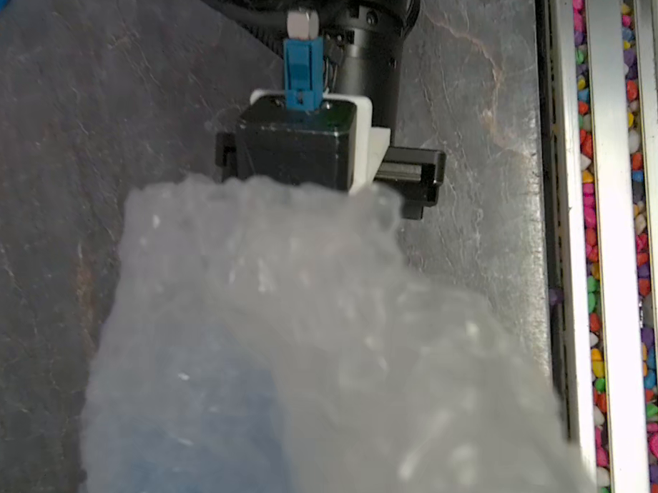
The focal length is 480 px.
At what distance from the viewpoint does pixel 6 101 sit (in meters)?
0.343

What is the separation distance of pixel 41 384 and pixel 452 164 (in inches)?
11.53

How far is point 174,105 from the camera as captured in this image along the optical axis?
33.0 cm

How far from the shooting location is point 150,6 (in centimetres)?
34.4

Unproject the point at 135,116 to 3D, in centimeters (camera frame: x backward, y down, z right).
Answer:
(-33.2, -7.9, -12.8)

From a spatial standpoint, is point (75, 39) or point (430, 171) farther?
point (75, 39)

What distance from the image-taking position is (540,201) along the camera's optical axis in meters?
0.295

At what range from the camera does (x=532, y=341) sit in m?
0.281

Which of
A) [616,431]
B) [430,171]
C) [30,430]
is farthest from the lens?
[30,430]

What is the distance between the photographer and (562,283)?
0.959ft

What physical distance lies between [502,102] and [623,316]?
0.143 meters

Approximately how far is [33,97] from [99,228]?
0.328ft

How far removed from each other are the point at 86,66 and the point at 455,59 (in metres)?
0.246

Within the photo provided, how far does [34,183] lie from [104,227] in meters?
0.057

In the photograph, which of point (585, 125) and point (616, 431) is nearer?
point (616, 431)

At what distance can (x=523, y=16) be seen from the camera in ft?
1.038

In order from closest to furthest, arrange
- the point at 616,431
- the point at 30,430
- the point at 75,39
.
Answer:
the point at 616,431 → the point at 30,430 → the point at 75,39

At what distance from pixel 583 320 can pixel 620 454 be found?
0.076 m

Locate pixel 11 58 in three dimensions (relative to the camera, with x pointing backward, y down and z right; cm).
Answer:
(-34.8, -11.9, -21.7)

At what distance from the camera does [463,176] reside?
30.3 cm

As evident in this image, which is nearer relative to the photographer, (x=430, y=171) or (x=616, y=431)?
(x=430, y=171)

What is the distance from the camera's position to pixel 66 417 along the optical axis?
303 millimetres

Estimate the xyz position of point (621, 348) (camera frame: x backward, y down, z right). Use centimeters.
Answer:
(-28.0, 5.8, 17.5)
